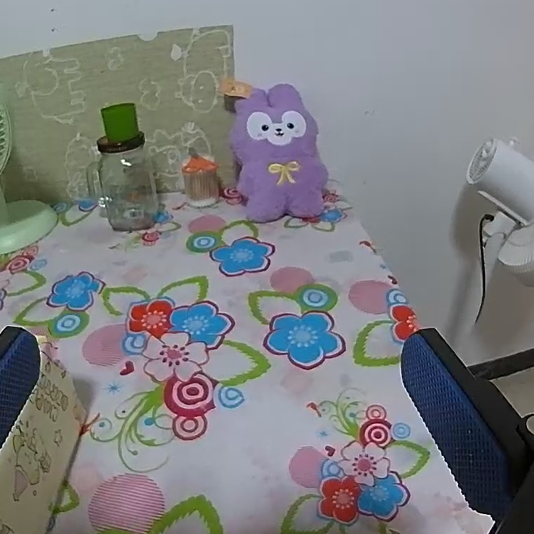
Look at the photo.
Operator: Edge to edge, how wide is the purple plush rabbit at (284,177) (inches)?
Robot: about 4.8 inches
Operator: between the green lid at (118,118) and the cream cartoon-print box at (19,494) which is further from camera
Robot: the green lid
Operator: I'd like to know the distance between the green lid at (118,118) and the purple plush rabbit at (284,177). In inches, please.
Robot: about 10.1 inches
